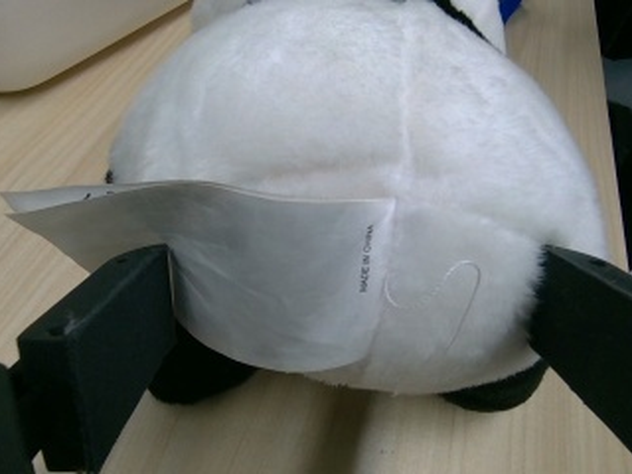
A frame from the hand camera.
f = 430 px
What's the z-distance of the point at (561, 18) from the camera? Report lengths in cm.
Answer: 35.8 cm
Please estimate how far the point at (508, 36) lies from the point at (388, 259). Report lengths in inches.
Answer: 13.0 in
